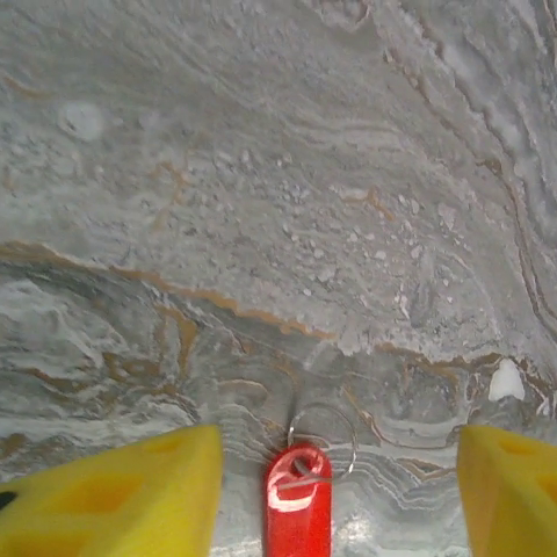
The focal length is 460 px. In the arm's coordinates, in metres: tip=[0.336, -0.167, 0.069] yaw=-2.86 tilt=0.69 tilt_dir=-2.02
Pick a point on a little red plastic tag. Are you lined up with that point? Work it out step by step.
Little red plastic tag: pixel (298, 506)
Spot straight below the gripper: (253, 400)
Offset right in the picture ≈ 0.014 m
Offset up in the picture ≈ -0.034 m
Picture right, in the arm's axes = (cos(yaw), sin(yaw)) = (cos(-2.86), sin(-2.86)) = (-0.961, -0.278)
Picture up, in the arm's axes = (-sin(yaw), cos(yaw)) = (0.278, -0.961)
Move = offset right × picture right + offset up × picture up = 0.014 × (-0.961, -0.278) + (-0.034) × (0.278, -0.961) = (-0.023, 0.029) m
Goal = tip + move = (0.336, -0.167) + (-0.023, 0.029) = (0.313, -0.138) m
Length of the move = √((-0.023)² + 0.029²) = 0.037 m
Lined up (within 0.02 m)? 0.037 ≥ 0.02, so no
